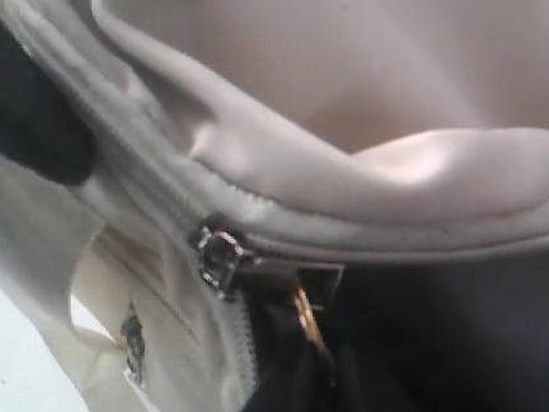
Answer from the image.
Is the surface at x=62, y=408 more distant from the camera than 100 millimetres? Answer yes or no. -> yes
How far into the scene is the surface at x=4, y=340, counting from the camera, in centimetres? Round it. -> The depth is 34 centimetres.
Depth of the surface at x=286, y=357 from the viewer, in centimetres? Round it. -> 11 centimetres.
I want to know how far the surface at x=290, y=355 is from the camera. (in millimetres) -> It's 108 millimetres away.
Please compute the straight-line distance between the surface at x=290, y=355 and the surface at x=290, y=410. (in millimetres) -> Approximately 19 millimetres.
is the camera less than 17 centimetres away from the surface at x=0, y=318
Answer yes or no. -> no
